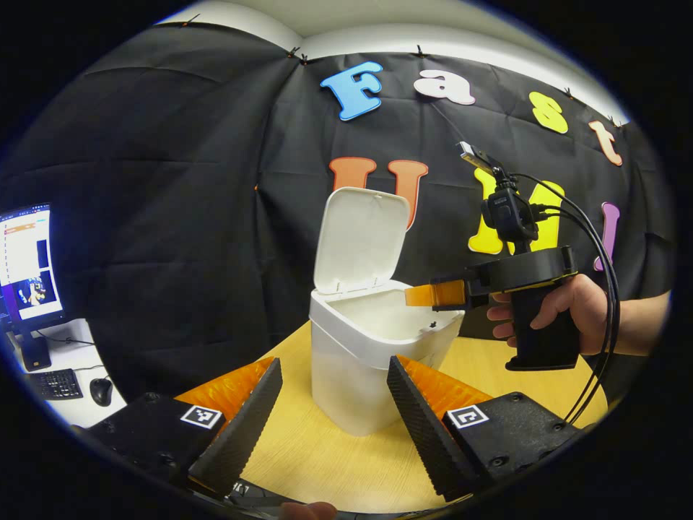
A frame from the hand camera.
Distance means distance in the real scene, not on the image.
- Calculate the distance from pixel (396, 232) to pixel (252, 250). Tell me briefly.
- Straight line: 0.550 m.
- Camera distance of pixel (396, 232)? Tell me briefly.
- 0.423 m.
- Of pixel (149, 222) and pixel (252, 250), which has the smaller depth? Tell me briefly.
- Pixel (149, 222) is the nearer one.
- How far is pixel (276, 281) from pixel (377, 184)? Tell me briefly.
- That's roughly 0.507 m.
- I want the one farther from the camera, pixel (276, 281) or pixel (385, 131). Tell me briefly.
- That's pixel (276, 281).
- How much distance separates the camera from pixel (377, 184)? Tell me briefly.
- About 0.686 m.
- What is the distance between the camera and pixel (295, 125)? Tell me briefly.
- The depth is 0.688 m.
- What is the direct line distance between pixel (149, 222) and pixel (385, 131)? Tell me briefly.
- About 0.790 m.
